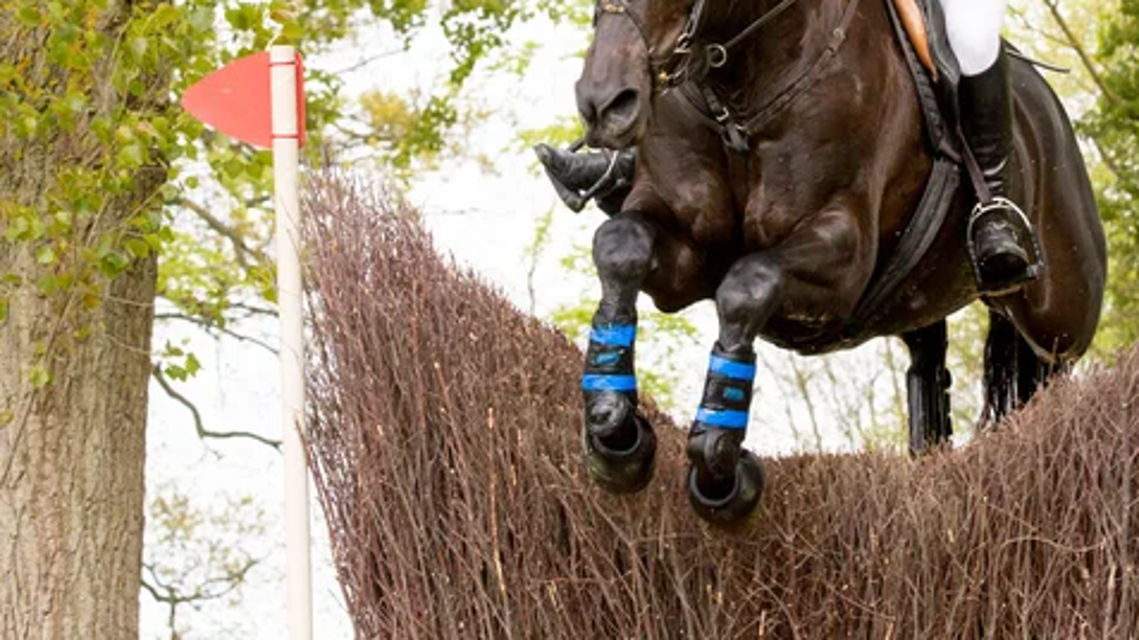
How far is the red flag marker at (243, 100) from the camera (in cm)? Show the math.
Edges: (181, 104), (305, 104)
Actual size across the line of sight ≈ 31.4 cm
Apparent size = 305 - 181 = 124 px
Focal length ≈ 3790 px
Distance = focal length * actual size / apparent size = 3790 * 31.4 / 124 = 959.7 cm
